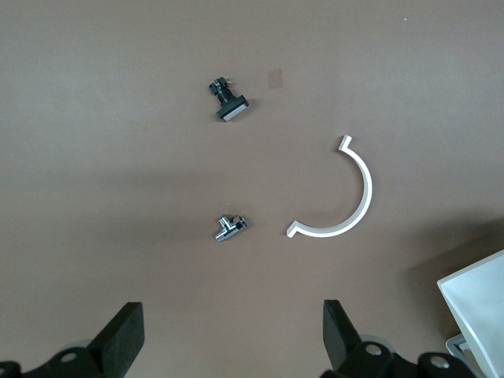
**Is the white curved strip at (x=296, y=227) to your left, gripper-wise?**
No

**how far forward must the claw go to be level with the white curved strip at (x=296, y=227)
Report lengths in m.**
Around 0.357m to go.

